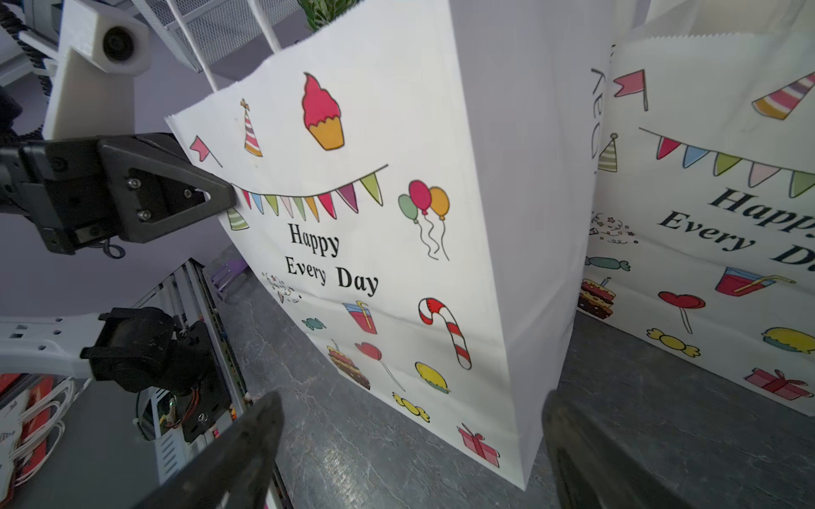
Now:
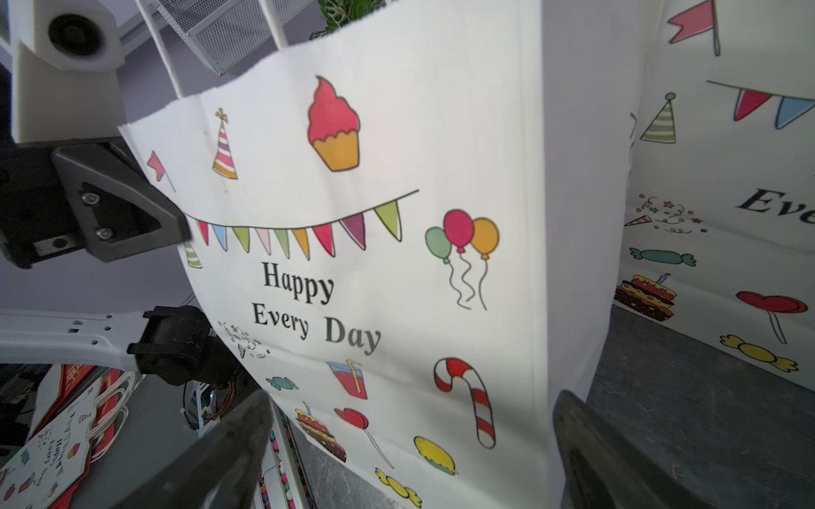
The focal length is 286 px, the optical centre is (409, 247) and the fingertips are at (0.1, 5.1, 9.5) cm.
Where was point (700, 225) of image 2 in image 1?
[633, 237]
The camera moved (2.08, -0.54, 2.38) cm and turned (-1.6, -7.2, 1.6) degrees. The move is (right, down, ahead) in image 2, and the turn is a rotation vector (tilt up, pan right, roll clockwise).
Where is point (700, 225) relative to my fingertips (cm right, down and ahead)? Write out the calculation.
Same point in image 1: (633, 237)
Lens distortion: small
Corrected for the turn = (633, 237) rotated by (1.6, 7.2, -1.6) degrees = (698, 220)
Disparity in y = 220 - 225 = -5 px, too small to triangulate
Depth by eye: about 18.2 cm
Right of the camera = (x - centre x) * depth / focal length = (700 - 409) * 18.2 / 286 = 18.5 cm
Down from the camera = (y - centre y) * depth / focal length = (225 - 247) * 18.2 / 286 = -1.4 cm
From the fingertips = (right, down, depth) - fingertips = (18.5, -1.4, 18.2) - (0.1, 5.1, 9.5) = (18.4, -6.5, 8.7) cm
If I closed now, would that point be between the fingertips? no
